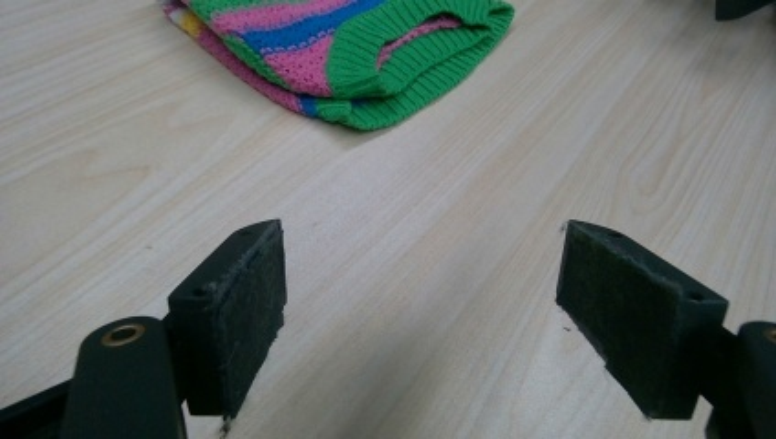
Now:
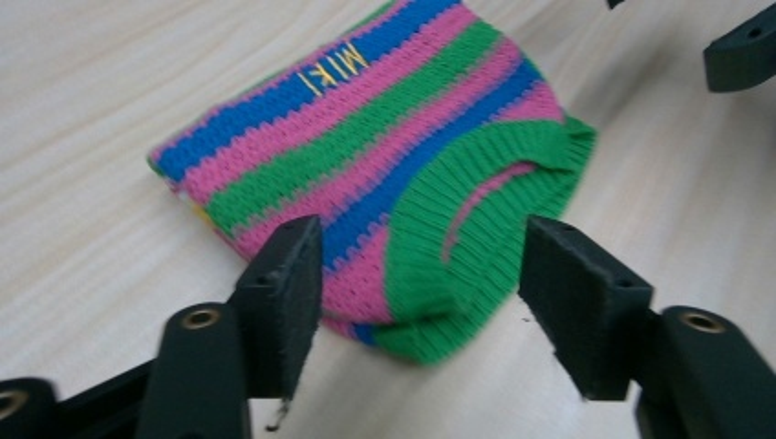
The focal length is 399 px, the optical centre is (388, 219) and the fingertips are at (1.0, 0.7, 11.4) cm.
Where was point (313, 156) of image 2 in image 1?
out of view
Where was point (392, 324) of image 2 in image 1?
[331, 97]
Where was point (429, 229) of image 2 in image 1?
[366, 43]
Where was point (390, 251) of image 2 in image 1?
[333, 50]
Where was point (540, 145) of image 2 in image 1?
[465, 5]
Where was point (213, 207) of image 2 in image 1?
[196, 4]
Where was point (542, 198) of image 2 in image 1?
[463, 46]
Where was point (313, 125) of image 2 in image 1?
out of view
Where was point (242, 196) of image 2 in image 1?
out of view
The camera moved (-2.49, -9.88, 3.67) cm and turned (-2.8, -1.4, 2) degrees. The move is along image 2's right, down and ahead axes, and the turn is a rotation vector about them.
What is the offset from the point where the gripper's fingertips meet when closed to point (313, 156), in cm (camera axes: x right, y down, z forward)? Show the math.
In image 1: out of view, so can't triangulate
Depth by eye: about 15.8 cm
Right of the camera = (x - centre x) * depth / focal length = (313 - 388) * 15.8 / 399 = -3.0 cm
Down from the camera = (y - centre y) * depth / focal length = (156 - 219) * 15.8 / 399 = -2.5 cm
Offset = (right, down, depth) - fingertips = (-3.0, -2.5, 15.8) - (1.0, 0.7, 11.4) = (-4.0, -3.2, 4.4) cm
Between the fingers? no
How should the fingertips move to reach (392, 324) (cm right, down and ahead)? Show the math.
In image 1: (331, 97)
Lens distortion: small
Without the rotation = (331, 97) rotated by (2.8, 1.4, -2) degrees = (335, 78)
Shift in y = 78 - 324 = -246 px
Pixels from centre = 78 - 219 = -141 px
Depth = (focal length * move down - pixels from centre * move ahead) / shift = (399 * (-9.88) - (-141) * 3.67) / (-246) = (-3942.12 - (-517.47)) / (-246) = -3424.65 / (-246) = 13.9 cm
Right of the camera = (x - centre x) * depth / focal length = (392 - 388) * 13.9 / 399 = 0.1 cm
Down from the camera = (y - centre y) * depth / focal length = (324 - 219) * 13.9 / 399 = 3.7 cm
Offset = (right, down, depth) - fingertips = (0.1, 3.7, 13.9) - (1.0, 0.7, 11.4) = (-0.9, 3.0, 2.5) cm
Between the fingers? no
